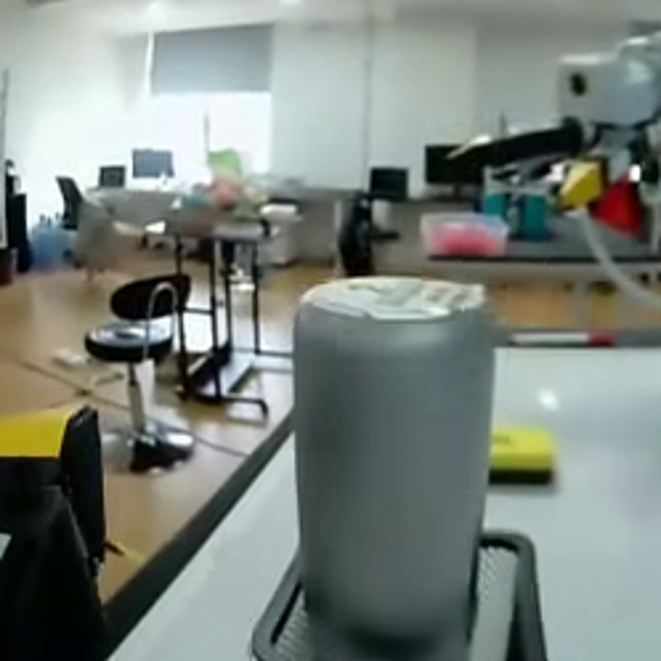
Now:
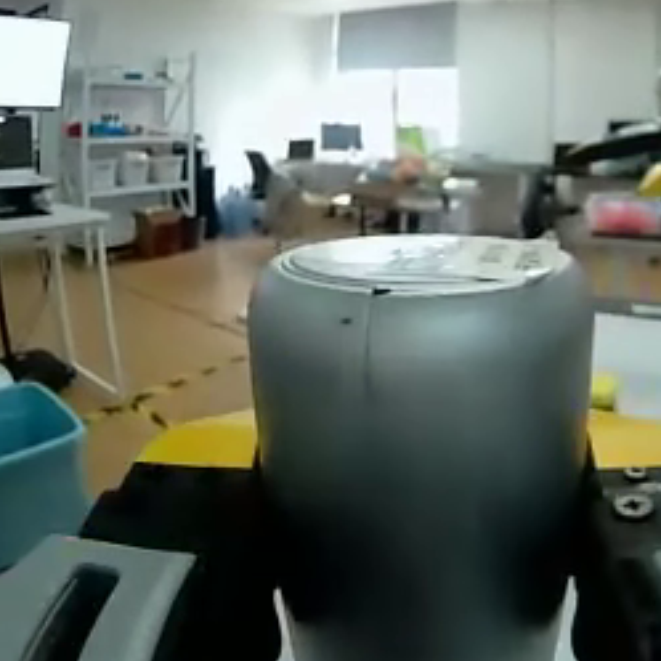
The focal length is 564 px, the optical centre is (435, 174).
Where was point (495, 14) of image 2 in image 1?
[312, 37]
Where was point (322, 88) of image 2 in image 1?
[133, 112]
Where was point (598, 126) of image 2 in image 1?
[414, 150]
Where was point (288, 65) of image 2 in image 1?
[100, 86]
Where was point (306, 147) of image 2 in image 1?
[117, 173]
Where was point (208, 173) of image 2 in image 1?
[19, 201]
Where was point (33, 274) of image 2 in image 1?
out of view
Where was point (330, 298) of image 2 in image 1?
moved
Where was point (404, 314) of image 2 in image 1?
moved
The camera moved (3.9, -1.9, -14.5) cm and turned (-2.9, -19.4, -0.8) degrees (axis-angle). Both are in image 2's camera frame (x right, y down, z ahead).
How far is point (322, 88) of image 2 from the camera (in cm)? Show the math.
Same point in image 1: (133, 112)
Lens distortion: too large to triangulate
Depth by eye ≈ 599.4 cm
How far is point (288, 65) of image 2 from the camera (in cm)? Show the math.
Same point in image 1: (100, 86)
Lens distortion: too large to triangulate
Depth by eye ≈ 568.9 cm
